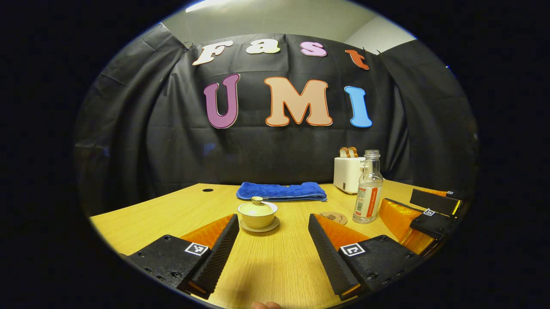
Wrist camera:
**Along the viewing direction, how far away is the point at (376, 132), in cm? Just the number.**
63.1

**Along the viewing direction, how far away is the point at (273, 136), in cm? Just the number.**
66.9

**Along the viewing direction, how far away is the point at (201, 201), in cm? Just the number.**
43.4

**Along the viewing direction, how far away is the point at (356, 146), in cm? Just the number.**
65.1

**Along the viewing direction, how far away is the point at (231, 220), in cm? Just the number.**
12.5

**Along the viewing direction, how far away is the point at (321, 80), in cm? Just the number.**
64.1

